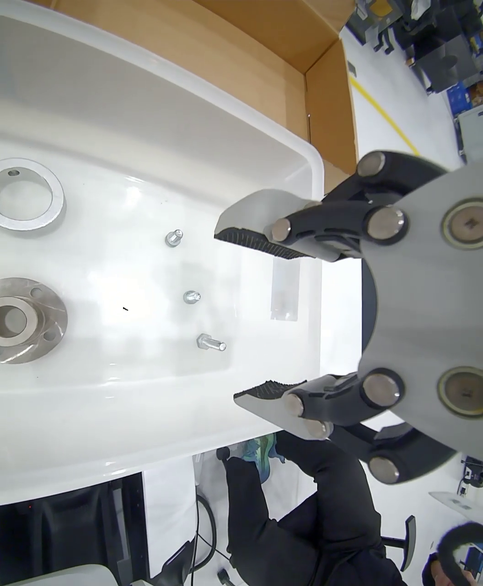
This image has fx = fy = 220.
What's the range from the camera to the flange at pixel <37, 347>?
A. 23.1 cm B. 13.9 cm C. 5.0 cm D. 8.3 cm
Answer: B
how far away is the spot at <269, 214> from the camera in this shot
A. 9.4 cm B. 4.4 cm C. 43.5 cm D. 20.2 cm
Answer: A
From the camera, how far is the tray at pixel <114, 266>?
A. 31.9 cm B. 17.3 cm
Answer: B
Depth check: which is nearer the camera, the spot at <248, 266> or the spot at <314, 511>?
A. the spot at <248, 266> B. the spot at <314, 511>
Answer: A
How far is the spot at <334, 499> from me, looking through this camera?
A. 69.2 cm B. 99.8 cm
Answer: A
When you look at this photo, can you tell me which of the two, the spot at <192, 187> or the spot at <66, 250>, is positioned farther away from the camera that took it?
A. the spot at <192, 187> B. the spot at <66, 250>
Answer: A
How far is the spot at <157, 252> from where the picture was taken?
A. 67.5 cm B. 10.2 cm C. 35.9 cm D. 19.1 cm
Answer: D
